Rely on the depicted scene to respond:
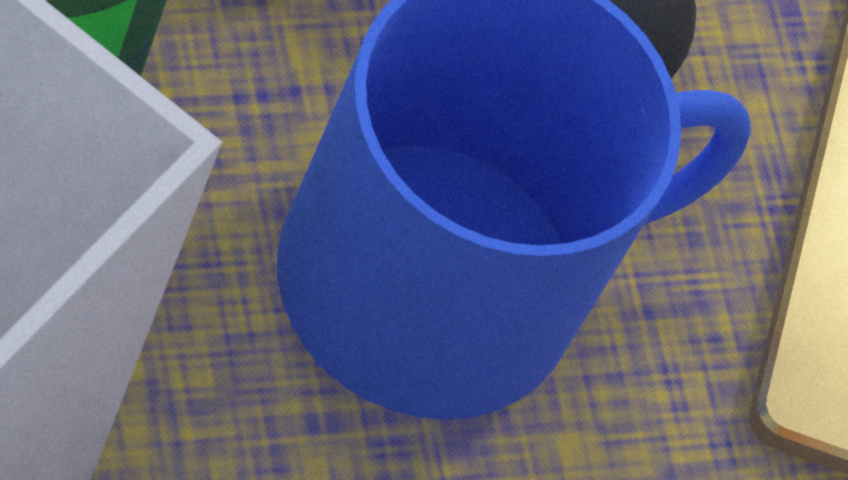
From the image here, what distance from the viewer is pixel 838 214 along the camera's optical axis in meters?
1.063

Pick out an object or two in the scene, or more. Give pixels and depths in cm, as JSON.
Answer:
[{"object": "mug", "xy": [496, 164], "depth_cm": 104.9}]

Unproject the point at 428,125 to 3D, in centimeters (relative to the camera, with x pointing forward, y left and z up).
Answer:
(103.8, -0.1, 3.3)

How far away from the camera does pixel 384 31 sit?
95.7 cm

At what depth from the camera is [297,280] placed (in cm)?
100.2

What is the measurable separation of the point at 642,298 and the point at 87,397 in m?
0.244

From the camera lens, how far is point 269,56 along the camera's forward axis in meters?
1.056

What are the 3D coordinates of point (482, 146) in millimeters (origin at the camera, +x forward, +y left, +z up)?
(1045, -17, 27)

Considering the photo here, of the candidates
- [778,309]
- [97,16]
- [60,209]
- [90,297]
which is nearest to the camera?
[90,297]

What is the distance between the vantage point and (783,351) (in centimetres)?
103.7

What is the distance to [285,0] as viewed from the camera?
106.6 centimetres

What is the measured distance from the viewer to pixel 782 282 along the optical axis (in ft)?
3.463

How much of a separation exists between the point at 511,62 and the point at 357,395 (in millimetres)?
104

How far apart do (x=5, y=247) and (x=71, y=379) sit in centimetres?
6.2

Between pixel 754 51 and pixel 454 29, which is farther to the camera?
pixel 754 51

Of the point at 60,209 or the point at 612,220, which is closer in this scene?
the point at 60,209

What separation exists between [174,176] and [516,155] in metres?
0.279

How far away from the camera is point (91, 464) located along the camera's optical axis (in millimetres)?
923
